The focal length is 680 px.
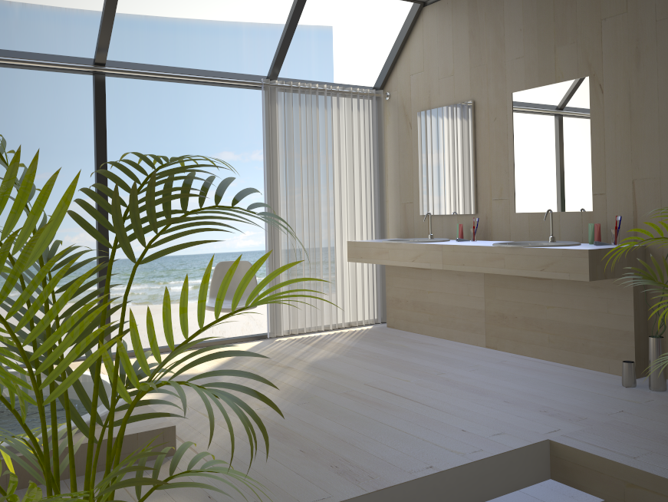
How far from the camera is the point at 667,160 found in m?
3.86

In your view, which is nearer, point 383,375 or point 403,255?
point 383,375

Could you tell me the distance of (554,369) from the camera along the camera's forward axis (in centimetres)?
428

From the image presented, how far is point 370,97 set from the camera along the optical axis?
235 inches

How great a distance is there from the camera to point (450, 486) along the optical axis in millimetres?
2693

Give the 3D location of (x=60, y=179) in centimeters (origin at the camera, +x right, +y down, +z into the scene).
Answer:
(-576, -150, 1433)

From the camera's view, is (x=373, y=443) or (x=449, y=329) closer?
(x=373, y=443)

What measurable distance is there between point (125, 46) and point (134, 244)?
172 inches

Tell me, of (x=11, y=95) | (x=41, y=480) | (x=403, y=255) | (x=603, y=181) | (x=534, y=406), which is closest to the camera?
(x=41, y=480)

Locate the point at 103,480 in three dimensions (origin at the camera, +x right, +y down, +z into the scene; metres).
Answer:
(-0.38, 0.38, 1.16)

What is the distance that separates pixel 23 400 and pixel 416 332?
4.68 m

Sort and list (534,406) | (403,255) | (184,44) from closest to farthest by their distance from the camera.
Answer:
(534,406)
(403,255)
(184,44)

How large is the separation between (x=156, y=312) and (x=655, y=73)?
1298cm

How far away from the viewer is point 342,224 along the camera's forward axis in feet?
19.2

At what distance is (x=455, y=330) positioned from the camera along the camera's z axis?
17.3 feet

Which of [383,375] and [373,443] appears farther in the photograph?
[383,375]

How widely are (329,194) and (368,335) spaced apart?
1220 millimetres

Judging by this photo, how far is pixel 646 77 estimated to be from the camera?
12.9 feet

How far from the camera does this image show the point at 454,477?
2.70m

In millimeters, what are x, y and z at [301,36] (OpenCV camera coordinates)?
(-767, -5094, 15873)

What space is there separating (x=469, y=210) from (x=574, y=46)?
1442mm

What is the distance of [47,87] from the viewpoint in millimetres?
14124

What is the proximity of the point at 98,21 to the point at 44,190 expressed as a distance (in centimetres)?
1500
